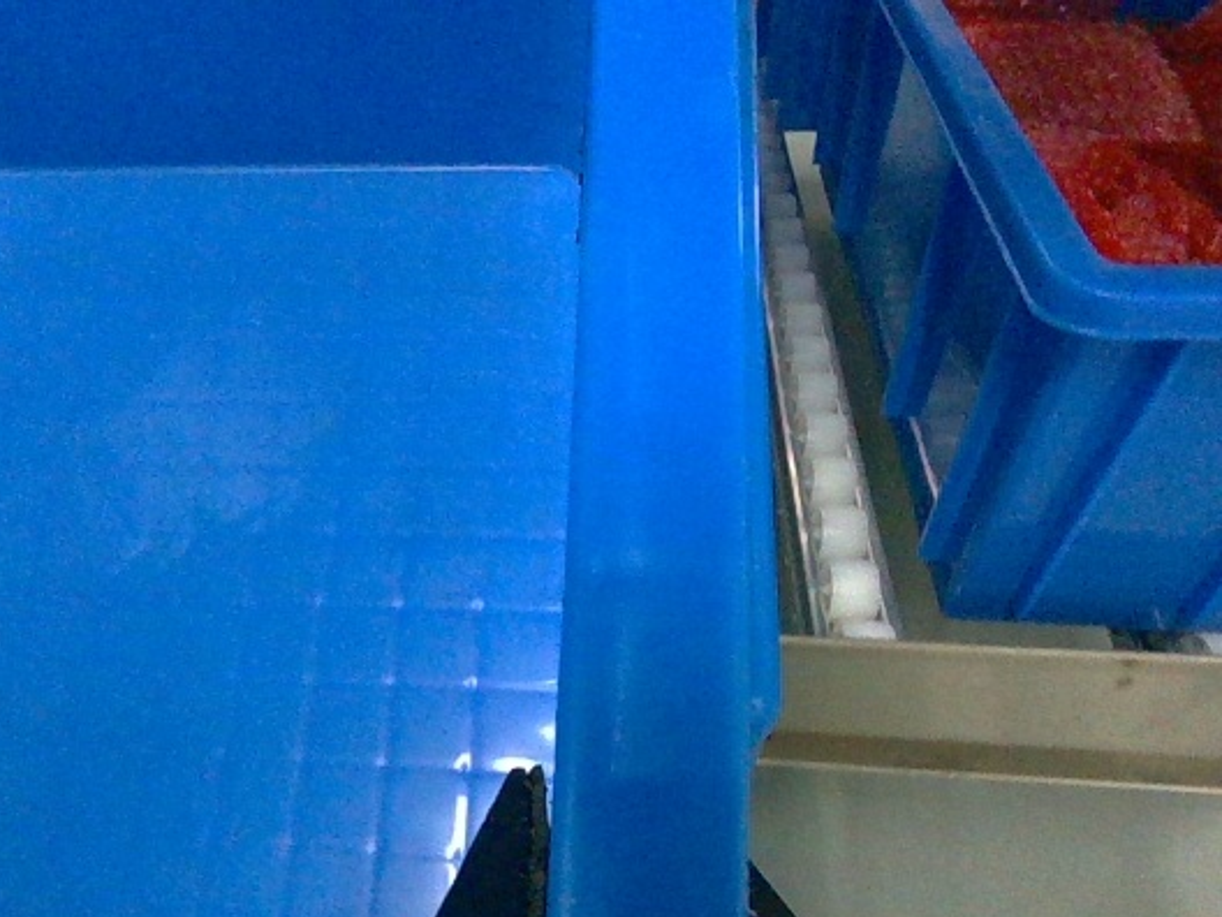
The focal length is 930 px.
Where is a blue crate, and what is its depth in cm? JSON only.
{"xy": [1054, 371], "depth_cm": 31.3}
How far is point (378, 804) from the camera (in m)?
0.228
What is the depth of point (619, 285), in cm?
8.3
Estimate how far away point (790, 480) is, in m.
0.480
